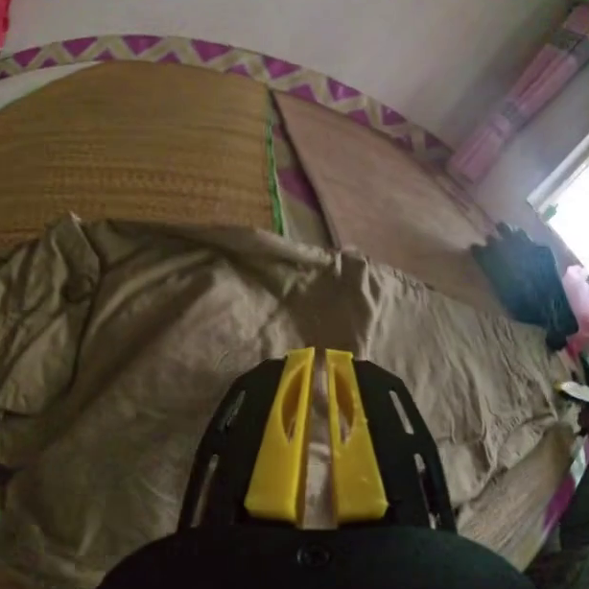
estimated depth of pixel x=133, y=278 (cm)	27.6
pixel x=99, y=270 camera distance (cm)	26.9
sensor-to-pixel x=104, y=275 distance (cm)	26.8
